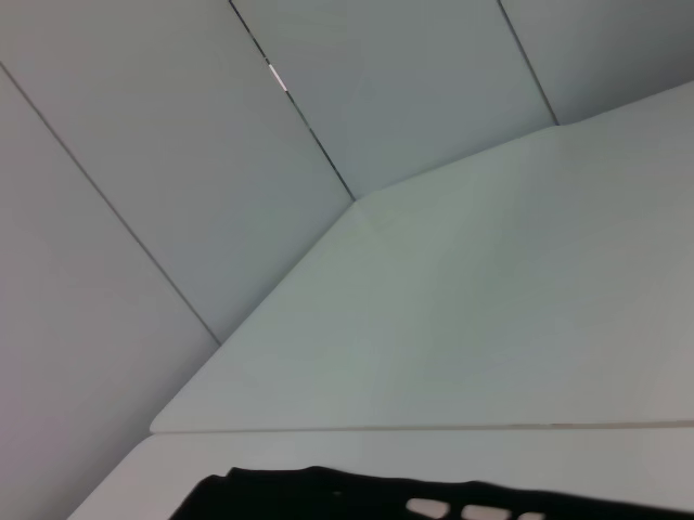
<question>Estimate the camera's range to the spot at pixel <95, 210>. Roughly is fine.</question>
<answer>89 centimetres, roughly.</answer>
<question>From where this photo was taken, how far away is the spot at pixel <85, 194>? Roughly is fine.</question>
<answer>Close to 88 centimetres.</answer>
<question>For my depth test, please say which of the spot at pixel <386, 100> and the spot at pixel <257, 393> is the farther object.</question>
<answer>The spot at pixel <386, 100> is the farther one.</answer>
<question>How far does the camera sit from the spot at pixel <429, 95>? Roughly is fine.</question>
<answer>103 centimetres from the camera.</answer>
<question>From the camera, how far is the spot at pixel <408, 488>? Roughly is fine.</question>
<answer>It's 47 centimetres away.</answer>
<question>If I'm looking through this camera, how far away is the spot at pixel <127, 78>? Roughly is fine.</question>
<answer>The depth is 94 centimetres.</answer>
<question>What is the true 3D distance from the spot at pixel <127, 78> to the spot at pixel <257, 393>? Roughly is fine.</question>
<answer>Just about 50 centimetres.</answer>
